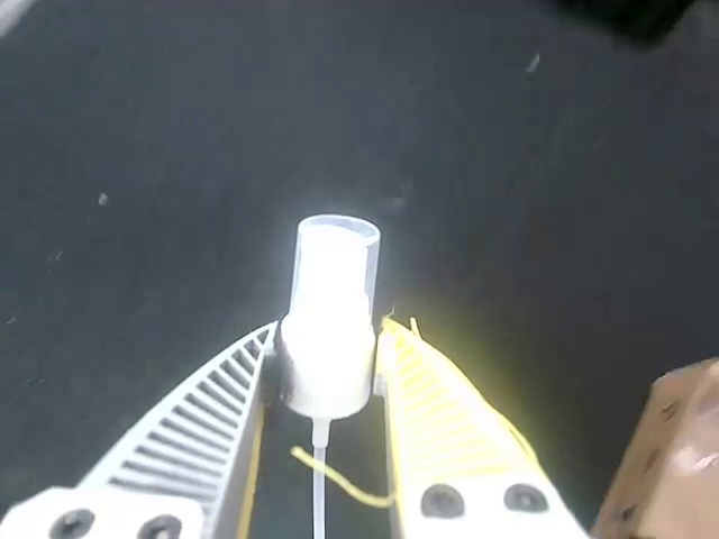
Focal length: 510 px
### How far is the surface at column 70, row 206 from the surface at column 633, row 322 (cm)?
approximately 40.3 cm

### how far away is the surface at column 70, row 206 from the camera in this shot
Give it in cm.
approximately 38.1 cm

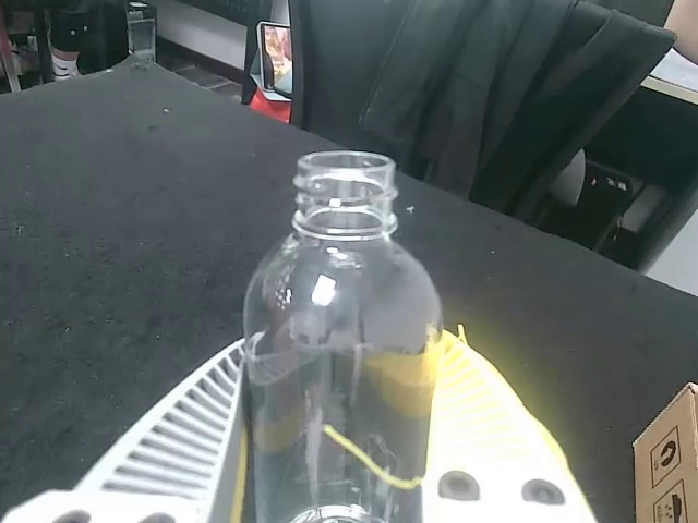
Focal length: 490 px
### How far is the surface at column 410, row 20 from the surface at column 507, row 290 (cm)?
approximately 33.1 cm

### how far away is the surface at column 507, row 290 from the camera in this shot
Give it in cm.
approximately 38.4 cm

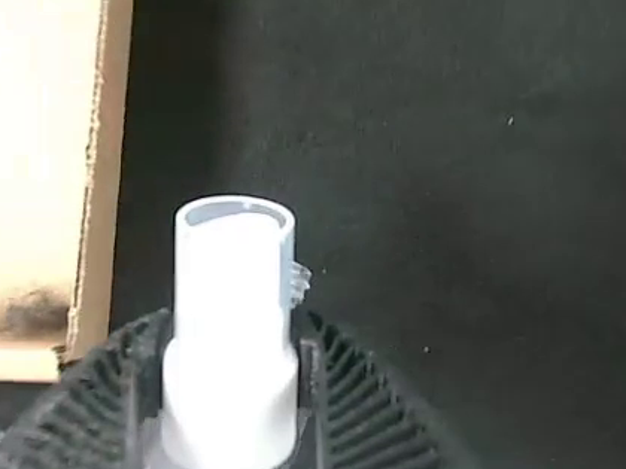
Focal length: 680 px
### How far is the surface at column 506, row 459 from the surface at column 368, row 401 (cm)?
approximately 11.0 cm

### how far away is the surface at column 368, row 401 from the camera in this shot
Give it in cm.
approximately 10.7 cm

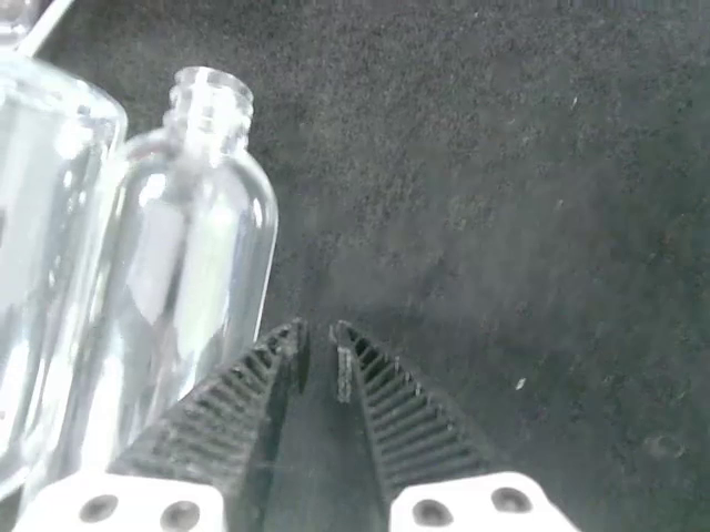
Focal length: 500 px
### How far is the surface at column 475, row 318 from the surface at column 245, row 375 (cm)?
approximately 6.6 cm

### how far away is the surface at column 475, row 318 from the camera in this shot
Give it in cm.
approximately 13.9 cm

